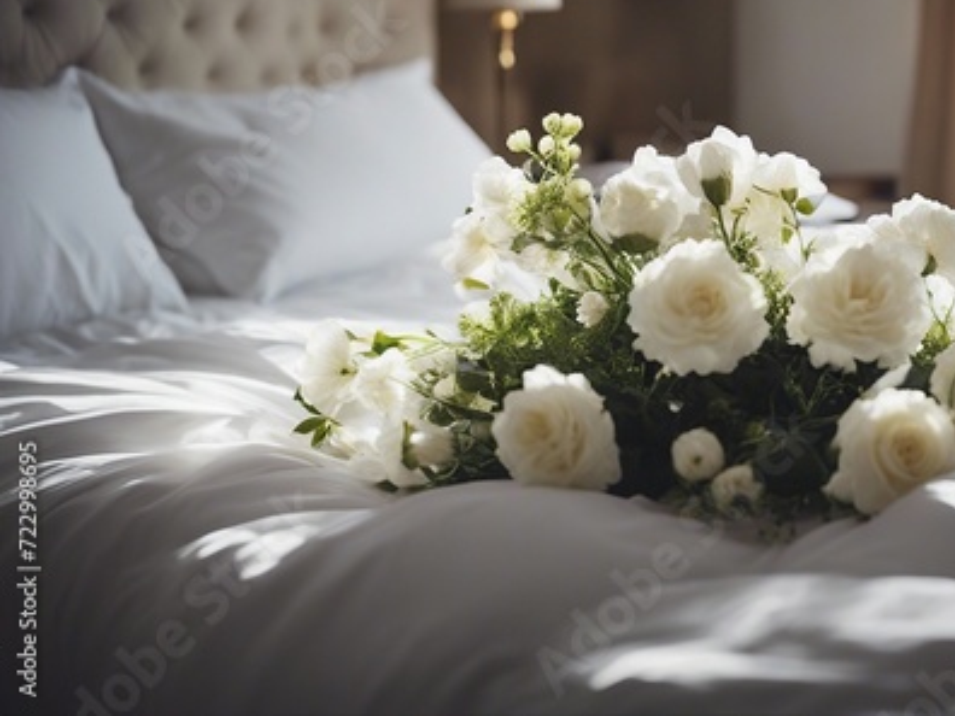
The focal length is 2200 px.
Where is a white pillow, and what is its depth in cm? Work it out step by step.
Location: (288, 177)
Endpoints: (124, 182), (485, 157)
Span in the image = √((485 − 124)² + (182 − 157)²) = 362 px
Physical span ≈ 52.0 cm
Distance from the camera = focal length × physical span ÷ span in the image = 2200 × 52.0 ÷ 362 = 316.0 cm
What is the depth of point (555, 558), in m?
1.847
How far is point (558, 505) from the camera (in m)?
1.898
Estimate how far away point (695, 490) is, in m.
1.945
